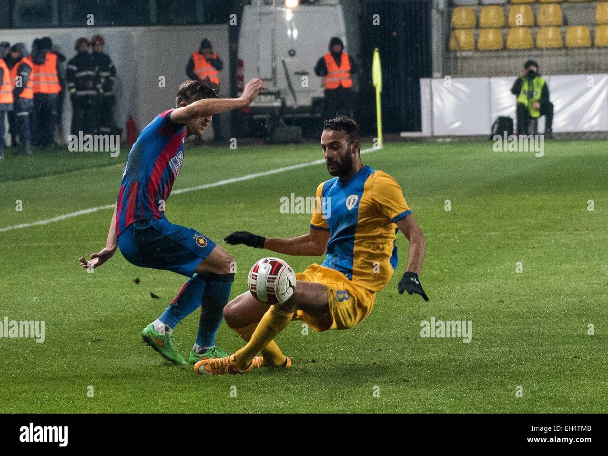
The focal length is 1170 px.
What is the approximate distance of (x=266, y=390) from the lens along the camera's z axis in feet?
18.9

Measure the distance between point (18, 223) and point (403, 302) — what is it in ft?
20.3

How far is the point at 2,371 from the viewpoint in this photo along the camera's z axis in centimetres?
634

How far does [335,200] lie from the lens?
6222 mm

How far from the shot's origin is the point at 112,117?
27.6 m

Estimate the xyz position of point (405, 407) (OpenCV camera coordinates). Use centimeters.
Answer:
(47, 83, 539)

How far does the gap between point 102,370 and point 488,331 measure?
7.75ft

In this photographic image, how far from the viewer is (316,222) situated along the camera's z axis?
6437 mm

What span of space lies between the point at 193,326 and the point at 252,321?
1.46 m

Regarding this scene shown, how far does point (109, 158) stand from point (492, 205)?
10.6 metres

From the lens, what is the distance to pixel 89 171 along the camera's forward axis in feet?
64.8

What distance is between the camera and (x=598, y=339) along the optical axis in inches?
270

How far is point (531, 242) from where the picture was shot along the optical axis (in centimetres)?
1083

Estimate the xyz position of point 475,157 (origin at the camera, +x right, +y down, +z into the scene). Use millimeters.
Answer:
(3055, -1254, 20887)

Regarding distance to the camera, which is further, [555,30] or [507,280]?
[555,30]

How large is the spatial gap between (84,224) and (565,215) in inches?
205

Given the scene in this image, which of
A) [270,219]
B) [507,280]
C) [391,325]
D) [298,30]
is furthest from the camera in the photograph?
[298,30]

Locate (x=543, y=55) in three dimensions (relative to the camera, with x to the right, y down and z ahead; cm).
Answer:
(582, -418, 2852)

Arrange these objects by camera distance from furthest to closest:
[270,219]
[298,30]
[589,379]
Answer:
[298,30]
[270,219]
[589,379]

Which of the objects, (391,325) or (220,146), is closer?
(391,325)

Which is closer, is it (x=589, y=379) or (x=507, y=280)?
(x=589, y=379)

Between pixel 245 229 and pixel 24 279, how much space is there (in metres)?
2.89

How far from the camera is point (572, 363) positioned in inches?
246
